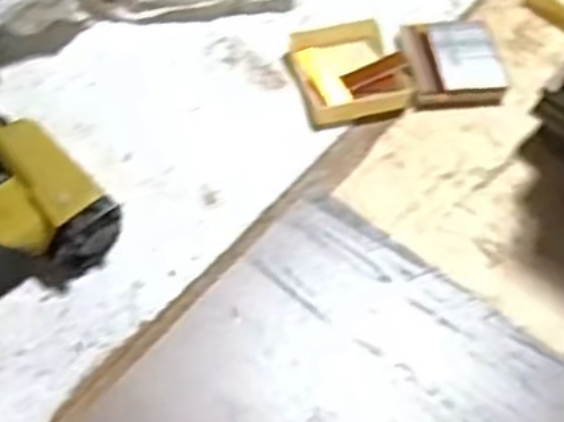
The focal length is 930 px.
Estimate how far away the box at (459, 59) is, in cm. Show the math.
Edge pixels: (407, 65), (503, 65)
Real size ≈ 7.1 cm
Apparent size = 503 - 407 = 96 px
Depth = focal length × real size / apparent size = 930 × 7.1 / 96 = 68.8 cm
